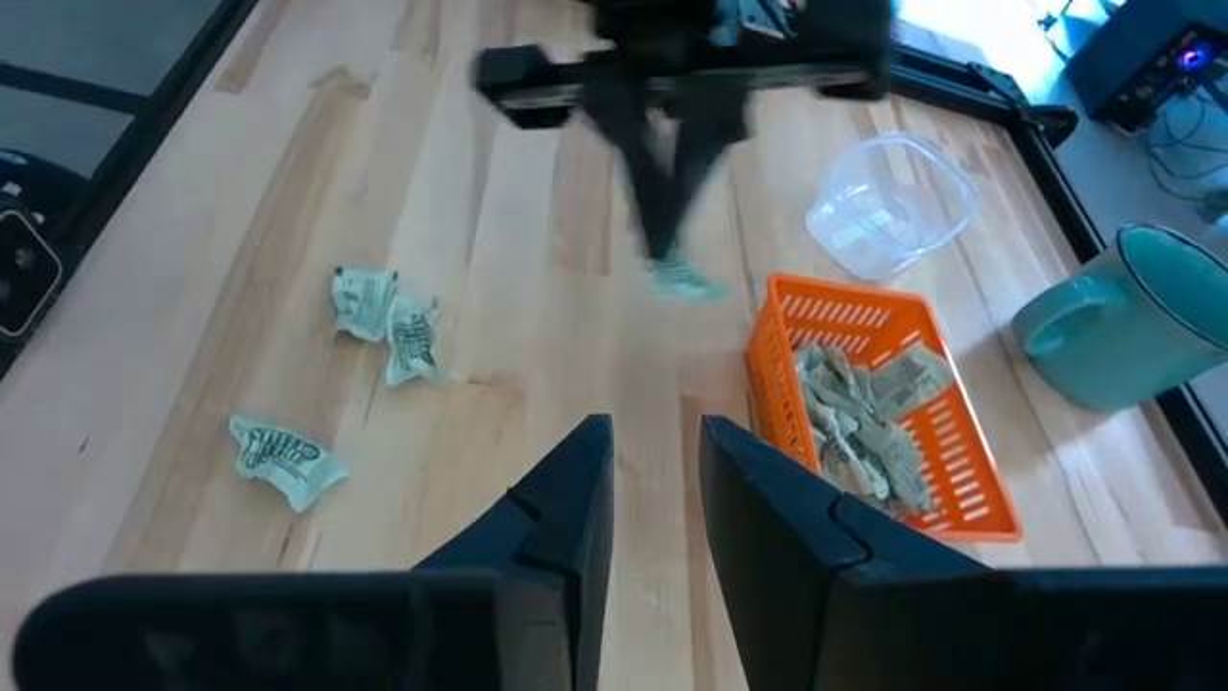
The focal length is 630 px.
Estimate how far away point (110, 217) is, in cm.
32.4
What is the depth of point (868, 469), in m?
0.331
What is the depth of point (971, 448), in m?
0.335
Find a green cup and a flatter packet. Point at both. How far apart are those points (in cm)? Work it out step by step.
Green cup: pixel (1123, 329), depth: about 40.5 cm
Flatter packet: pixel (283, 459), depth: about 27.0 cm
Difference across the image: about 48.2 cm
Depth difference = 40.5 - 27.0 = 13.5 cm
Total distance = sqrt(difference across the image^2 + depth difference^2) = sqrt(48.2^2 + 13.5^2) = 50.1 cm
